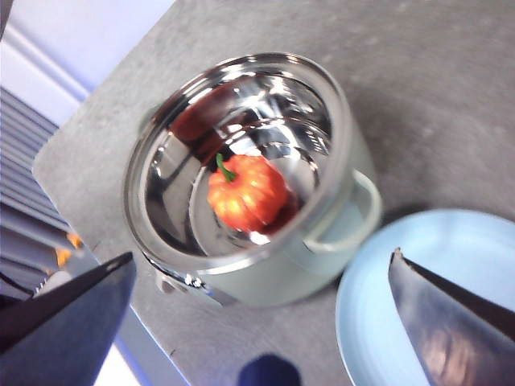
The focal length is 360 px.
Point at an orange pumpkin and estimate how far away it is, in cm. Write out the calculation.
Pixel: (247, 193)
Edges: (208, 178), (284, 206)
Size in pixels = √((284 − 208)² + (206 − 178)²) = 81 px
Real size ≈ 8.5 cm
Distance = focal length × real size / size in pixels = 360 × 8.5 / 81 = 37.8 cm
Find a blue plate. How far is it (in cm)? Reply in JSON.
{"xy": [467, 252], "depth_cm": 33.9}
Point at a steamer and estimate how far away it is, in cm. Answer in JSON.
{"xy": [322, 249], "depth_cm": 27.8}
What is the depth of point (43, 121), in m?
1.347
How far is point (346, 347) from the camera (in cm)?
33.1
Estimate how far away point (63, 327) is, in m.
0.076
